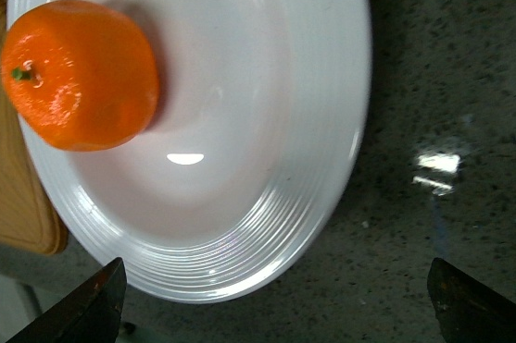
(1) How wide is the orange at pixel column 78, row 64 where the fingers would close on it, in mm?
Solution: Approximately 71 millimetres.
